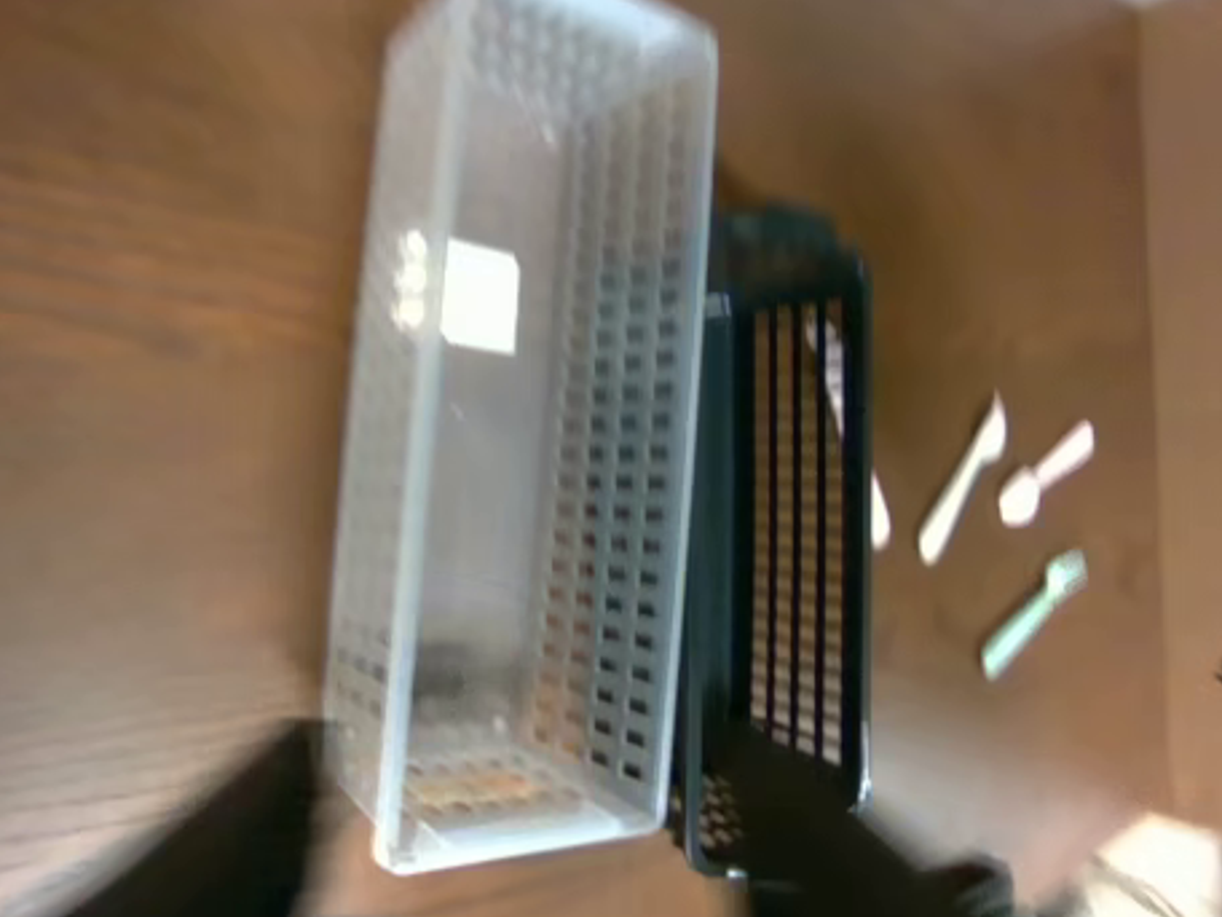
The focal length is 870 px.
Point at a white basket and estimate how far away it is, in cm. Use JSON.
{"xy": [518, 454], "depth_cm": 41.8}
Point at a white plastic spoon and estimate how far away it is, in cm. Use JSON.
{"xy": [1030, 481], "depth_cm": 71.2}
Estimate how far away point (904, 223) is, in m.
0.614
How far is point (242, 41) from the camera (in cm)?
35.1
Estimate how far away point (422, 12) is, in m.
0.398
